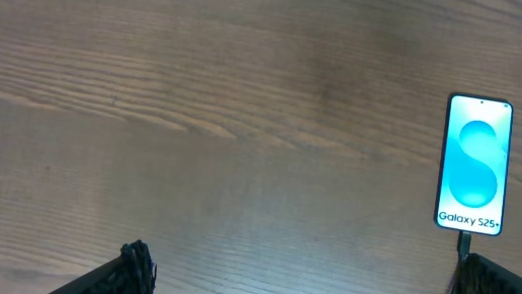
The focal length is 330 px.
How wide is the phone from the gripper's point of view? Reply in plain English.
That'd be about 2.9 inches.

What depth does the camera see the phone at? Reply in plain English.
15.0 inches, roughly.

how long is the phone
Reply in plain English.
6.2 inches end to end.

